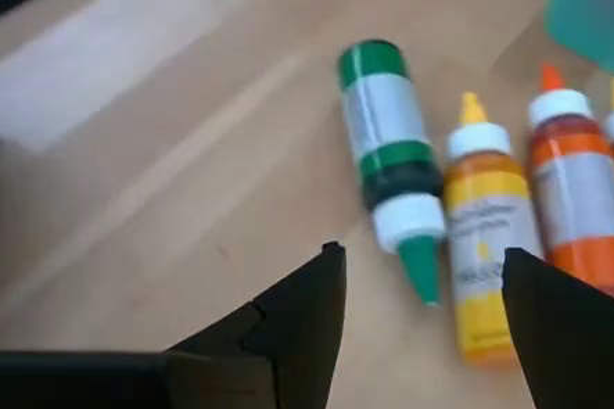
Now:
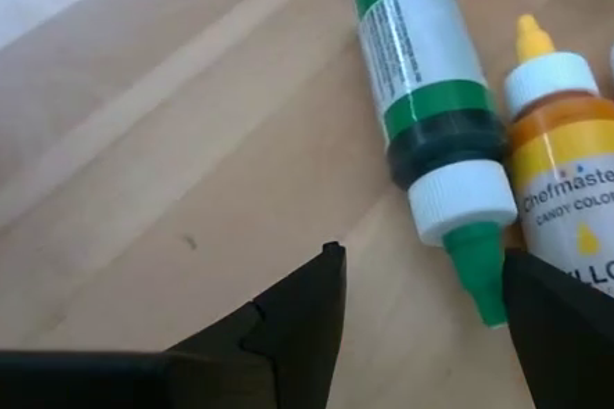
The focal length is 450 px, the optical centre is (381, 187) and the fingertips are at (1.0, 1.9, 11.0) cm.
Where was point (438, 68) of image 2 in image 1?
[394, 132]
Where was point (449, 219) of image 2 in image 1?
[400, 235]
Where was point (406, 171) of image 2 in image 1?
[372, 201]
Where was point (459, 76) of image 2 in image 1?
[409, 138]
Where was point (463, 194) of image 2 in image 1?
[409, 218]
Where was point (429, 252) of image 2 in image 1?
[392, 259]
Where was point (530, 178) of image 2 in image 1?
[455, 206]
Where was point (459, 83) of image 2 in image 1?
[409, 143]
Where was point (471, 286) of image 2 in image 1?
[416, 281]
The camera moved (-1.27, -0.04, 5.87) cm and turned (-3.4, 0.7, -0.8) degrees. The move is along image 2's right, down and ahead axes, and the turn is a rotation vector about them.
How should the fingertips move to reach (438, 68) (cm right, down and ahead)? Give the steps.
In image 1: (394, 132)
Lens distortion: small
Without the rotation = (394, 132) rotated by (3.4, -0.7, 0.8) degrees = (390, 105)
Disparity in x = 390 - 438 = -48 px
Pixels from centre = 390 - 381 = 9 px
Depth = (focal length * move right - pixels from centre * move ahead) / disparity = (450 * (-1.27) - 9 * 5.87) / (-48) = (-571.5 - 52.83) / (-48) = -624.33 / (-48) = 13.0 cm
Right of the camera = (x - centre x) * depth / focal length = (438 - 381) * 13.0 / 450 = 1.6 cm
Down from the camera = (y - centre y) * depth / focal length = (68 - 187) * 13.0 / 450 = -3.4 cm
Offset = (right, down, depth) - fingertips = (1.6, -3.4, 13.0) - (1.0, 1.9, 11.0) = (0.6, -5.3, 2.0) cm
Between the fingers? no
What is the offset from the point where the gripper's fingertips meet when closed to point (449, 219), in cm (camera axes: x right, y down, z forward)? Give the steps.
In image 1: (400, 235)
Lens distortion: small
Without the rotation = (400, 235) rotated by (3.4, -0.7, 0.8) degrees = (394, 208)
Disparity in x = 394 - 449 = -55 px
Pixels from centre = 394 - 381 = 13 px
Depth = (focal length * move right - pixels from centre * move ahead) / disparity = (450 * (-1.27) - 13 * 5.87) / (-55) = (-571.5 - 76.31) / (-55) = -647.81 / (-55) = 11.8 cm
Right of the camera = (x - centre x) * depth / focal length = (449 - 381) * 11.8 / 450 = 1.8 cm
Down from the camera = (y - centre y) * depth / focal length = (219 - 187) * 11.8 / 450 = 0.8 cm
Offset = (right, down, depth) - fingertips = (1.8, 0.8, 11.8) - (1.0, 1.9, 11.0) = (0.8, -1.1, 0.8) cm
Between the fingers? maybe
